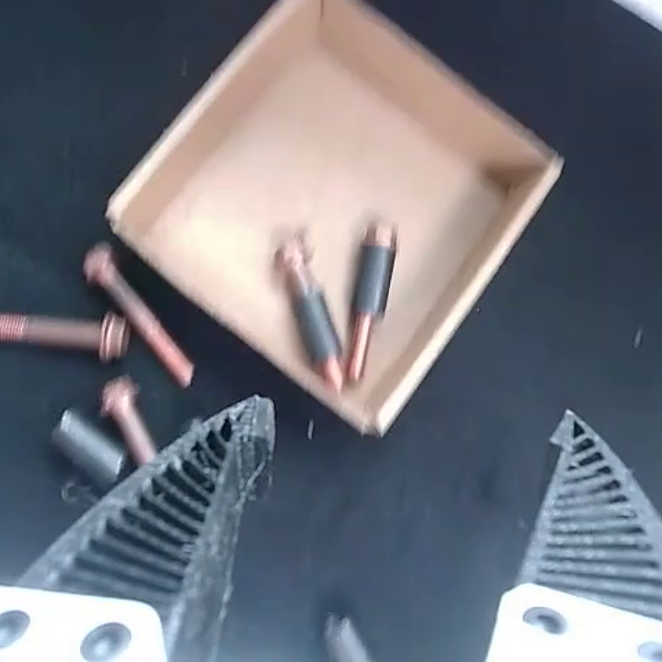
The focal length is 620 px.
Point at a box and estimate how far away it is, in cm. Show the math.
Location: (211, 131)
Opposite edges: (201, 89), (472, 304)
Size in pixels = √((472 − 201)² + (304 − 89)²) = 346 px
Real size ≈ 15.7 cm
Depth = focal length × real size ÷ size in pixels = 620 × 15.7 ÷ 346 = 28.1 cm
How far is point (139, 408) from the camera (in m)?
0.314
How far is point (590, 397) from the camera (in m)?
0.326
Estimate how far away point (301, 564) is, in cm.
30.6
